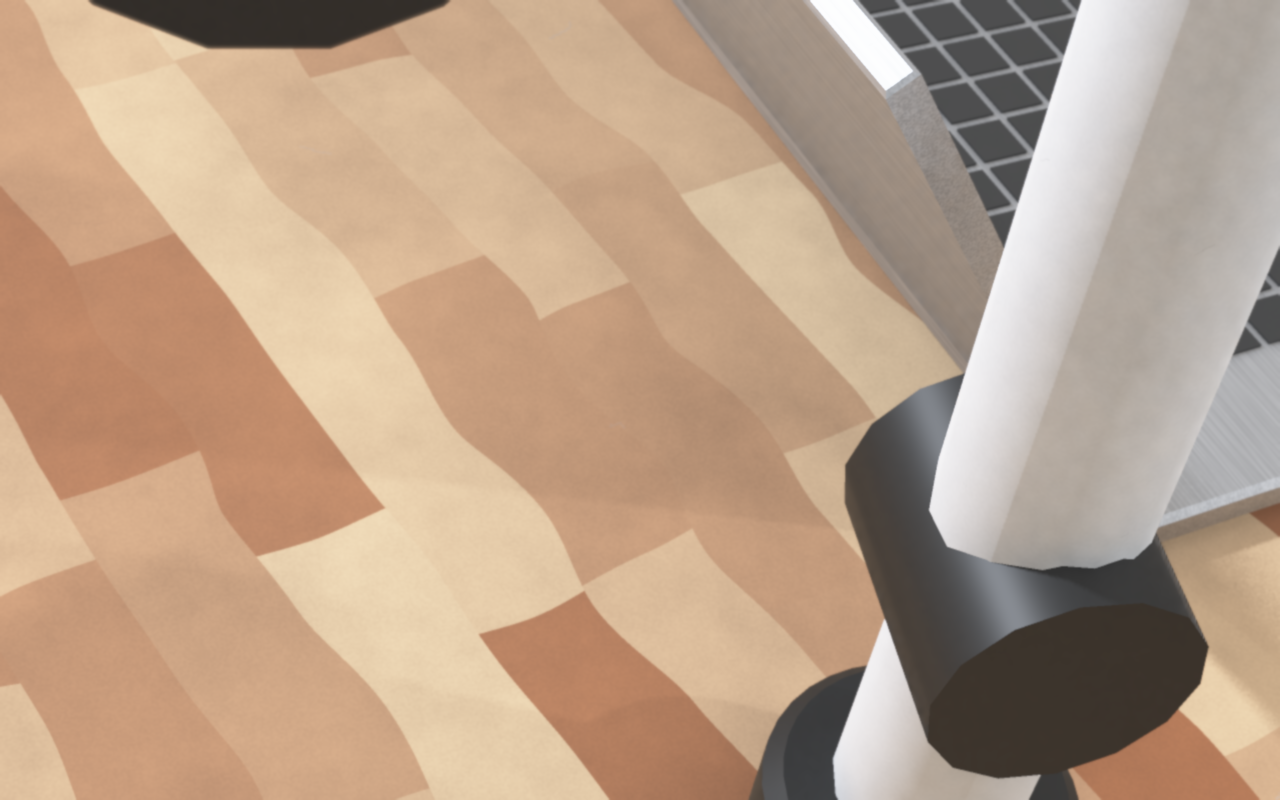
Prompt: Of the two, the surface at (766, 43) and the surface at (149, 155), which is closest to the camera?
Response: surface at (766, 43)

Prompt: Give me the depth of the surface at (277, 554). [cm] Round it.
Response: 56

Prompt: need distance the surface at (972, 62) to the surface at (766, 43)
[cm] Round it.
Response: 18

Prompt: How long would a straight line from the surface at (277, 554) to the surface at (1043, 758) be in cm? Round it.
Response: 21

